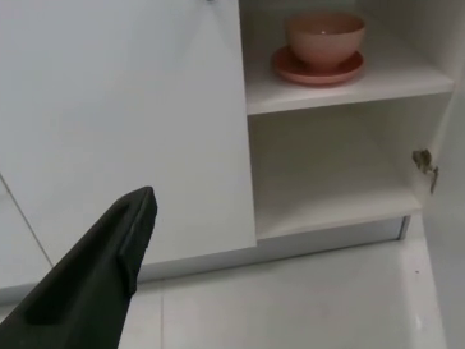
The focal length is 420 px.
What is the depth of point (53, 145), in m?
0.607
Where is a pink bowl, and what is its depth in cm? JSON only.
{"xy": [331, 41], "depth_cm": 68.8}
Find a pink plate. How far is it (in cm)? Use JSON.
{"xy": [291, 69], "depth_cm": 71.6}
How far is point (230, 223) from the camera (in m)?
0.776
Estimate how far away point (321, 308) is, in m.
0.840
